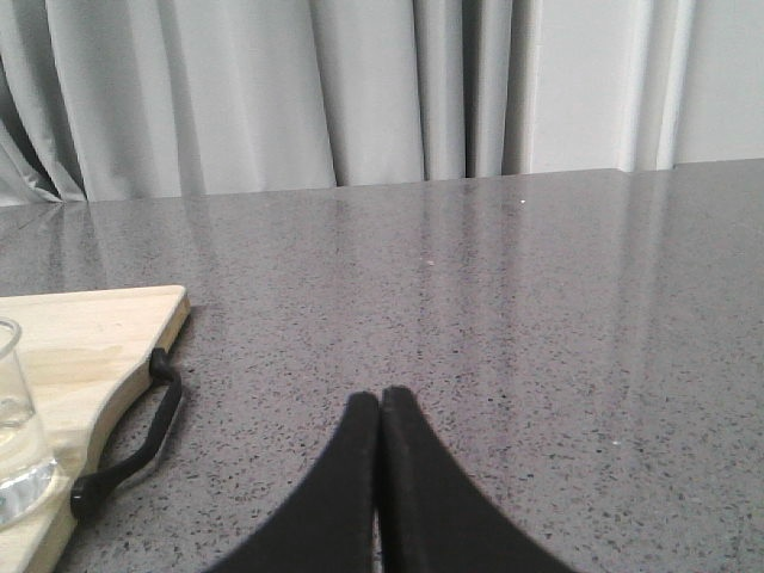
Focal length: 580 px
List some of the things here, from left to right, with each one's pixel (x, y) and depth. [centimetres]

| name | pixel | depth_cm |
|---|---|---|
| clear glass cup | [28, 462] | 22.3 |
| wooden cutting board | [84, 356] | 31.0 |
| black handle | [88, 491] | 22.4 |
| white curtain | [102, 99] | 65.9 |

